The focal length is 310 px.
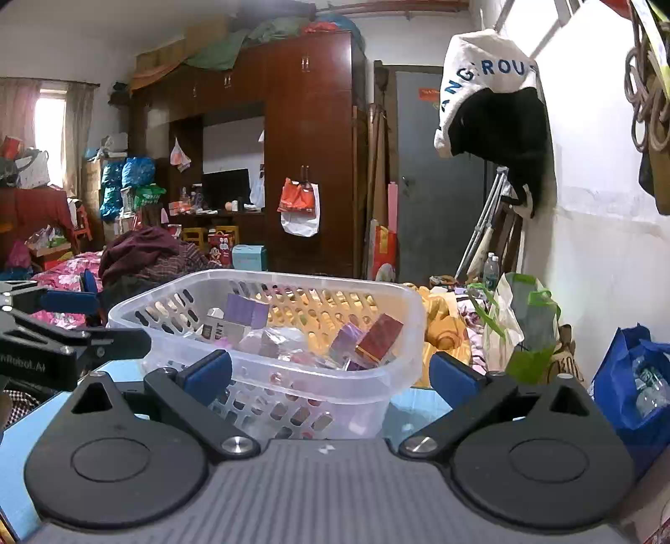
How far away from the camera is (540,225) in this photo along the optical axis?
44.03 inches

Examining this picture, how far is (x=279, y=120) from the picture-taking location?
93.23 inches

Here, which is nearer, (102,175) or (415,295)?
(415,295)

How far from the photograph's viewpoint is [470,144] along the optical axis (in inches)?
42.76

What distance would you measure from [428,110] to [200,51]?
2.291 meters

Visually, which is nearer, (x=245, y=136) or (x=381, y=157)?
(x=381, y=157)

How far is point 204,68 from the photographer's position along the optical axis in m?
2.347

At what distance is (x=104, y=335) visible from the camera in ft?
0.447

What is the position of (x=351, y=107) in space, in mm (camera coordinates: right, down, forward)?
(153, -1342, 2180)

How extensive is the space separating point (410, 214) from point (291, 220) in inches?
39.82

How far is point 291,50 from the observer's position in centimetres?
213.2

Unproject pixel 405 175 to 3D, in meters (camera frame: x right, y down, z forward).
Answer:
(0.630, -0.886, 2.514)

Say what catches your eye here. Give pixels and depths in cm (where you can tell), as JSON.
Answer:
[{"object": "green bag", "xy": [528, 331], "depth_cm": 64.9}, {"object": "blue table", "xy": [17, 440]}, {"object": "red box", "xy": [379, 339], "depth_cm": 24.6}, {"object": "dark wardrobe", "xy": [310, 147], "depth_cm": 236.9}, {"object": "purple box", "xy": [247, 312], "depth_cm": 33.5}, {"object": "translucent white plastic basket", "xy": [402, 318]}]

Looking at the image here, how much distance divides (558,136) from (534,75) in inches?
13.10

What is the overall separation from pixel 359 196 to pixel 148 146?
2.424 m

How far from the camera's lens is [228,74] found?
92.12 inches

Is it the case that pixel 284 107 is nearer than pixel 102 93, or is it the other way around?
pixel 284 107

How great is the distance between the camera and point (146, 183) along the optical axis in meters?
2.730
